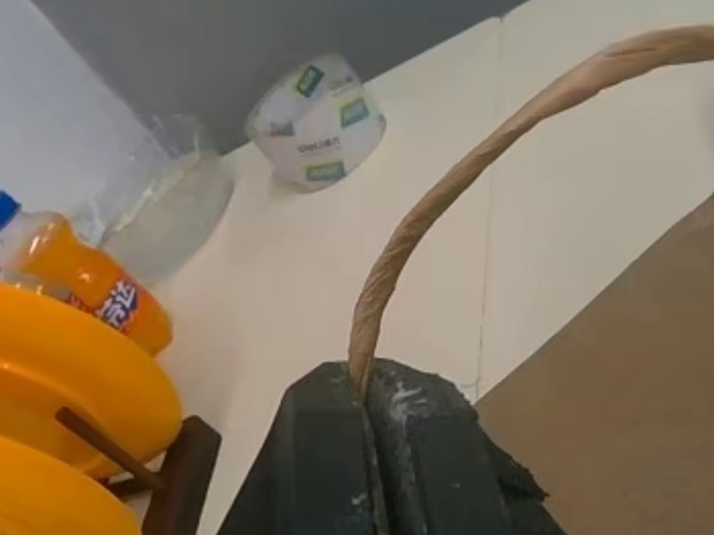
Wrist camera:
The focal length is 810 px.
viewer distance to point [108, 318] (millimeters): 518
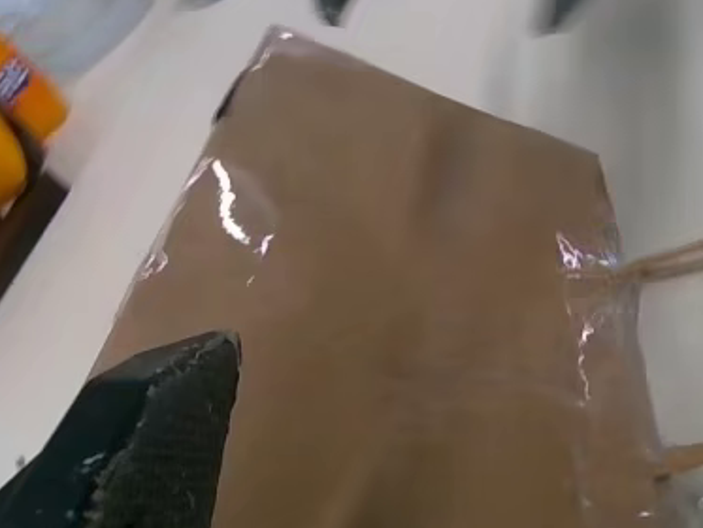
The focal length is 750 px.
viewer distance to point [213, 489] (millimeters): 96
